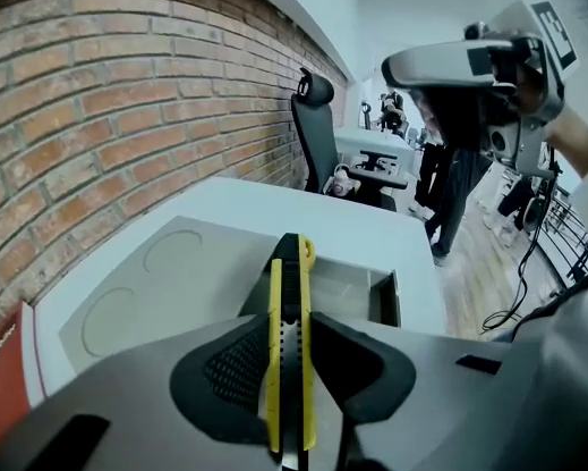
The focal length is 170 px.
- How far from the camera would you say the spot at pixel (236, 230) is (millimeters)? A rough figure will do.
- Estimated at 208 millimetres.
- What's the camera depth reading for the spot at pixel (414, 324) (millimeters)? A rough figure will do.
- The depth is 165 millimetres.
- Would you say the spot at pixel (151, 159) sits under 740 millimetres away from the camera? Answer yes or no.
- Yes
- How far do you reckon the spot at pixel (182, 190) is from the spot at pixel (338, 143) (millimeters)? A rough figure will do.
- Roughly 1232 millimetres.
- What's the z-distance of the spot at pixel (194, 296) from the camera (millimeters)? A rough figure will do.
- The depth is 136 millimetres.
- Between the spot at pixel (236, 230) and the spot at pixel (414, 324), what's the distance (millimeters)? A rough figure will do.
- Just about 243 millimetres.
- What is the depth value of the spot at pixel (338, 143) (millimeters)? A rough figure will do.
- It's about 1251 millimetres away.
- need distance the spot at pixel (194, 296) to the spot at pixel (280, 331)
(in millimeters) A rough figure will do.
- It's about 87 millimetres.
